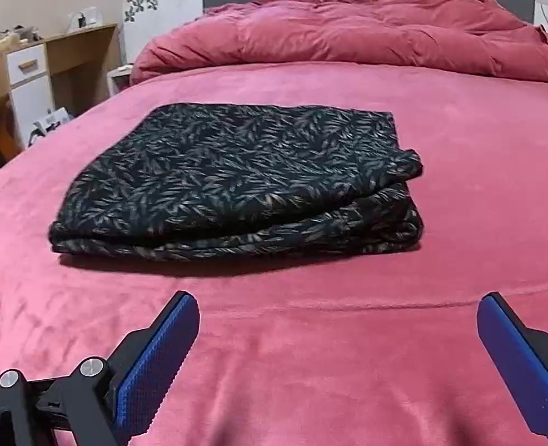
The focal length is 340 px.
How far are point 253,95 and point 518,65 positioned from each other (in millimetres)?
894

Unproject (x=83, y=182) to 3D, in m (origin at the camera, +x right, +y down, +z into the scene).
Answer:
(-0.177, -0.033, 0.280)

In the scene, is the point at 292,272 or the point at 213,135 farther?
the point at 213,135

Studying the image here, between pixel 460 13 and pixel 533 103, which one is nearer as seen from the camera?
pixel 533 103

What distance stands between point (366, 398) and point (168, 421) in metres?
0.104

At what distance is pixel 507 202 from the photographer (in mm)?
283

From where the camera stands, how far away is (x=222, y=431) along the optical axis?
0.491 feet

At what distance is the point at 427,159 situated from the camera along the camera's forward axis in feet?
1.214

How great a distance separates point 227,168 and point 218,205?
5.7cm

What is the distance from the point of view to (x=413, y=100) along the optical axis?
23.11 inches

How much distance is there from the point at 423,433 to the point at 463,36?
3.824ft

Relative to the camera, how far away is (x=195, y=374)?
0.587 feet

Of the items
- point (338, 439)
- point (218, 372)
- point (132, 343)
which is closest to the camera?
point (132, 343)

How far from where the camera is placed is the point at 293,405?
0.525ft

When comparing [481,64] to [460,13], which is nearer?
[481,64]

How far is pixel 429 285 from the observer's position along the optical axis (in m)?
0.214

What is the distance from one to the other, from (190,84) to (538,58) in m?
1.121

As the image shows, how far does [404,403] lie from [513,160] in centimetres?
36.6

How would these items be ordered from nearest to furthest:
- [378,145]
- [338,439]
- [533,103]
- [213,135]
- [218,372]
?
[338,439] < [218,372] < [378,145] < [213,135] < [533,103]

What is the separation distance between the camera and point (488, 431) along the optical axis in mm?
125

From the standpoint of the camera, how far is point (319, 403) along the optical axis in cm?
15.9

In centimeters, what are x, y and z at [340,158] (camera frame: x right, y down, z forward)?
(5.6, -5.5, 28.6)

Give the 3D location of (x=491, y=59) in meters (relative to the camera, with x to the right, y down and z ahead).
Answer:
(0.680, -0.528, 0.853)
